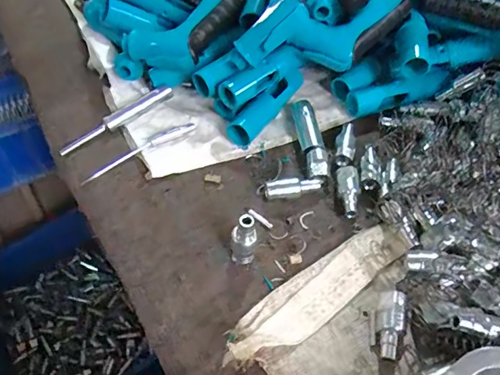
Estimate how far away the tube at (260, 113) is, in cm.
47.9
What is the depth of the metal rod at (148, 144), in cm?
46.2
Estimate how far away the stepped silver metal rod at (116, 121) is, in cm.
48.1
